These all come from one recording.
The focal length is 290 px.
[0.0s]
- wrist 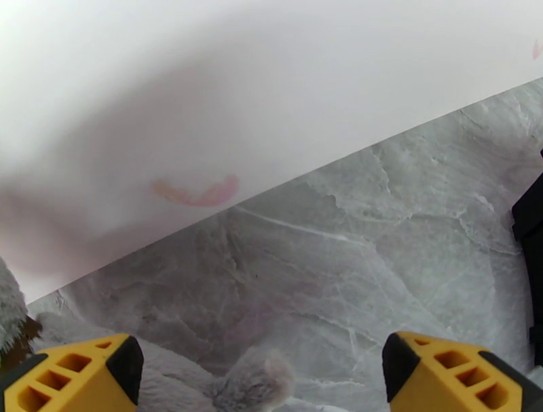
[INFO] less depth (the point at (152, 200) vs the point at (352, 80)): The point at (352, 80)
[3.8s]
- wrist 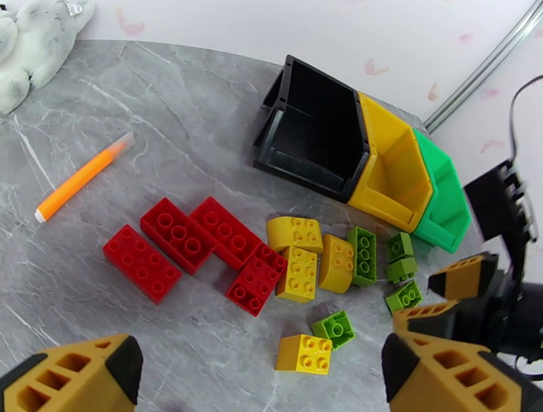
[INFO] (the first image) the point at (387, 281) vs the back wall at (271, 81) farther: The point at (387, 281)
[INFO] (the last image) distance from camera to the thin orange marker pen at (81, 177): 8.8 inches
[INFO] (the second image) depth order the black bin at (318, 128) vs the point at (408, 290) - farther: The black bin at (318, 128)
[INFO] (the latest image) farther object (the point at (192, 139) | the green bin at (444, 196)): The green bin at (444, 196)
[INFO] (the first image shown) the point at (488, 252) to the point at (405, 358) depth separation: 3.7 inches
